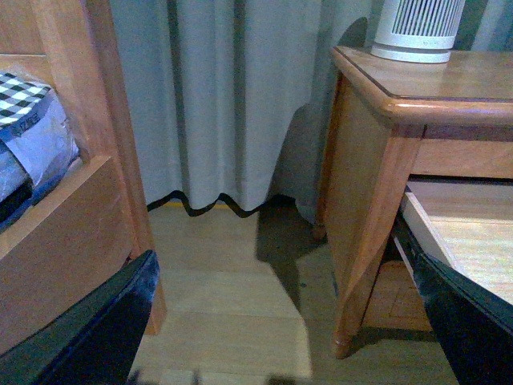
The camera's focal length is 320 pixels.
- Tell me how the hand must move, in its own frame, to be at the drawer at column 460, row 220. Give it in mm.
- Right 232mm / down 142mm / forward 232mm
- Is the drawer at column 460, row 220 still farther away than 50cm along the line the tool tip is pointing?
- No
